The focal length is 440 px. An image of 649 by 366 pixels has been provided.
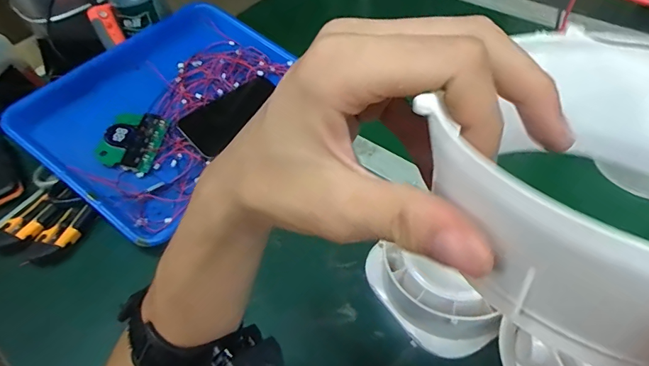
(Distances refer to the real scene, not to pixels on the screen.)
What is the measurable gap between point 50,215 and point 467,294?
0.453 meters

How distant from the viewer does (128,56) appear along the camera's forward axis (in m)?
0.585

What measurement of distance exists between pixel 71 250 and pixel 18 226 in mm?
74

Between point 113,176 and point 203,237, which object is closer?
point 203,237

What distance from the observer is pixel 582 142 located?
195 millimetres

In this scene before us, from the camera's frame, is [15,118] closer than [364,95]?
No

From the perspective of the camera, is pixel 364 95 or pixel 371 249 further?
pixel 371 249

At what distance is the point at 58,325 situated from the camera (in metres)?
0.425

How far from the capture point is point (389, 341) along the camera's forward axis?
399 millimetres

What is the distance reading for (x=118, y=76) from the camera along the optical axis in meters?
0.584

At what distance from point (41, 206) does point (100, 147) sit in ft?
0.303

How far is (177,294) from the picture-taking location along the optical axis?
0.748ft

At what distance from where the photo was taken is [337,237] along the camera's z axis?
15.3 cm

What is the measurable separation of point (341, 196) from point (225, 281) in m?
0.112

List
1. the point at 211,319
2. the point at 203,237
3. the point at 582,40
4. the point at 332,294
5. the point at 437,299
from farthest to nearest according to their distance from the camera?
1. the point at 332,294
2. the point at 437,299
3. the point at 211,319
4. the point at 203,237
5. the point at 582,40

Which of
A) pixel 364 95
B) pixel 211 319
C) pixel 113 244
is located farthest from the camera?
pixel 113 244

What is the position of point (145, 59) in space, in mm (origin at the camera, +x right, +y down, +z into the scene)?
(-250, -173, 609)

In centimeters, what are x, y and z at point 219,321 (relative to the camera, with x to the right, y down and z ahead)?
(-6.1, 8.1, 25.4)

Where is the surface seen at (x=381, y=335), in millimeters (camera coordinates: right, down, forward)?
(53, 141, 404)

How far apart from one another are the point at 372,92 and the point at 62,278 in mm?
447

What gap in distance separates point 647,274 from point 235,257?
0.172m

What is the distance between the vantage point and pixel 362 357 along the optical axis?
394 millimetres

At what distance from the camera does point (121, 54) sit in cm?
57.8
